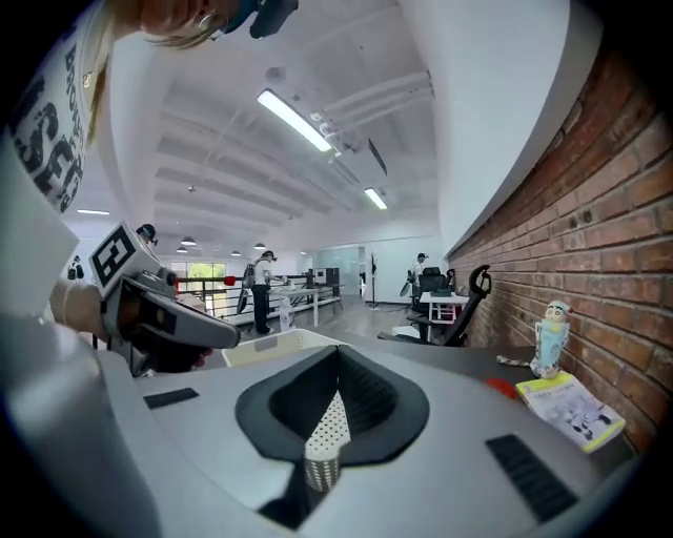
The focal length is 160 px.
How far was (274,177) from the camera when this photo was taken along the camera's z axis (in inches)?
148.77

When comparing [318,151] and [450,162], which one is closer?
[450,162]

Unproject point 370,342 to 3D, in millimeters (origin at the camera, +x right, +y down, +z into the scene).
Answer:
(146, 346, 689)

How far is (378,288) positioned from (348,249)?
5.859 ft

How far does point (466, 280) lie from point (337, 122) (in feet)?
8.558

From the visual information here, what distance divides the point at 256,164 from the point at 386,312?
16.407 ft

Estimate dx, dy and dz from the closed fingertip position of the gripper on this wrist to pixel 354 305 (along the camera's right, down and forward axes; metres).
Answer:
(0.531, 1.210, 5.082)

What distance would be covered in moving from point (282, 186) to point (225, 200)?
2122 millimetres

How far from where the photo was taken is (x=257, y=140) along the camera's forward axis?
224.0 centimetres

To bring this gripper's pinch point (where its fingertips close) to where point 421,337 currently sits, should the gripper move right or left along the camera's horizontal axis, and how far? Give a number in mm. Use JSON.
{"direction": "right", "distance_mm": 766}

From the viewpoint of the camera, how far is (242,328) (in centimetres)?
284.8

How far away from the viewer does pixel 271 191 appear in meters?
4.153

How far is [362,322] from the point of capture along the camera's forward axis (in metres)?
3.427

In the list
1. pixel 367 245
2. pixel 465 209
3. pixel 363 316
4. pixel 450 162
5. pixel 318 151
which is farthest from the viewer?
pixel 367 245

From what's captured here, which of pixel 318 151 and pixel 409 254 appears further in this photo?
pixel 409 254

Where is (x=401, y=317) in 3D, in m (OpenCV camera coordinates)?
(1.464, 1.194, 3.521)

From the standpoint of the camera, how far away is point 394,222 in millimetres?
4924

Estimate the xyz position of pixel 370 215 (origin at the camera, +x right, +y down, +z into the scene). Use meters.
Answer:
(1.107, -1.813, 5.376)

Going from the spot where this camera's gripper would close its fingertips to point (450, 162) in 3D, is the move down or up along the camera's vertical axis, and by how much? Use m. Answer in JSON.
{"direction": "up", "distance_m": 1.196}

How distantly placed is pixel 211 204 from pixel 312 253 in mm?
4113

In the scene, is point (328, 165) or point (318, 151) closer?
point (318, 151)

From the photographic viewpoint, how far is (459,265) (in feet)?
7.649

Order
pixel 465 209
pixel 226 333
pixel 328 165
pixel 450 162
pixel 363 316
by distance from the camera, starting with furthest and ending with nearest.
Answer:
pixel 363 316 → pixel 328 165 → pixel 450 162 → pixel 465 209 → pixel 226 333

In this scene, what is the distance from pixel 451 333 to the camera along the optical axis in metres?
0.807

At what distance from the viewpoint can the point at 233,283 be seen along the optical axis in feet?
9.324

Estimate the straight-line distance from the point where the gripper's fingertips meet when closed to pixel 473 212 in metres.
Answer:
1.351

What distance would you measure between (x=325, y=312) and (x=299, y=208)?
4.076 meters
